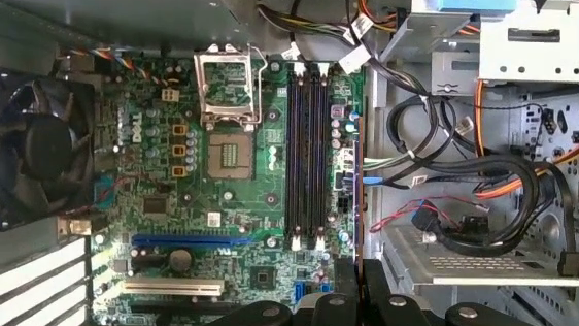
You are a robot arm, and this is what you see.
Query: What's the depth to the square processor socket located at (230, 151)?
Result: Roughly 36.4 cm from the viewpoint.
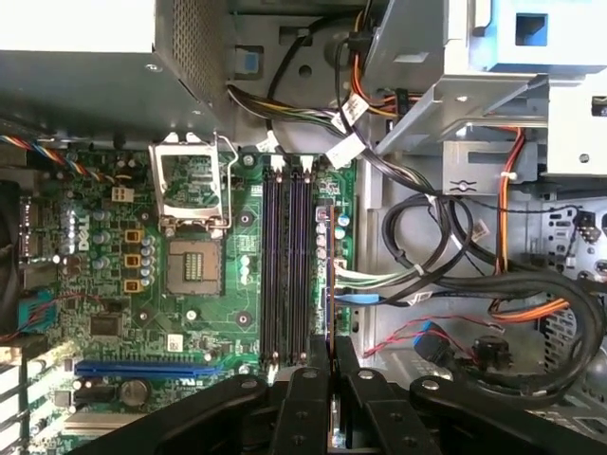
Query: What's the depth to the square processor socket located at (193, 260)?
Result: Roughly 27.9 cm from the viewpoint.
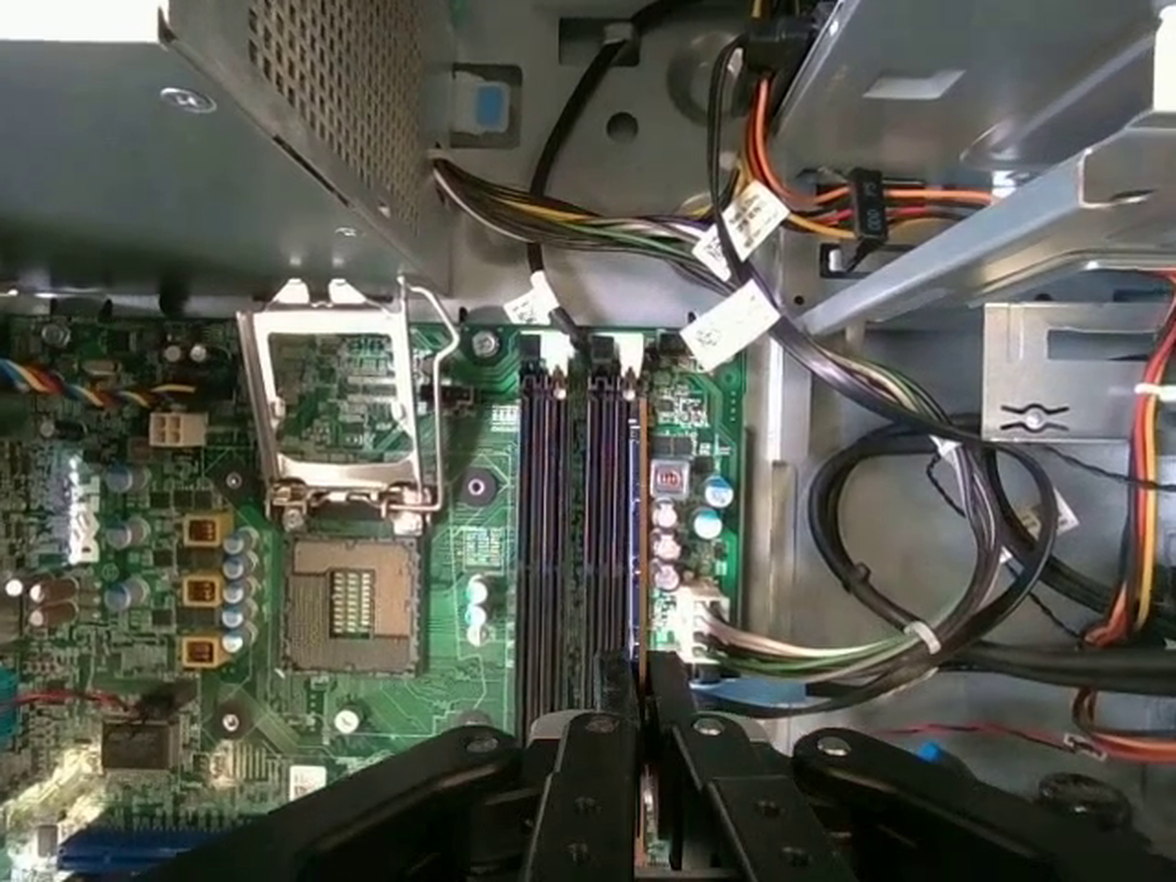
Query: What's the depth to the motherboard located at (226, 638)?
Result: Roughly 21.5 cm from the viewpoint.
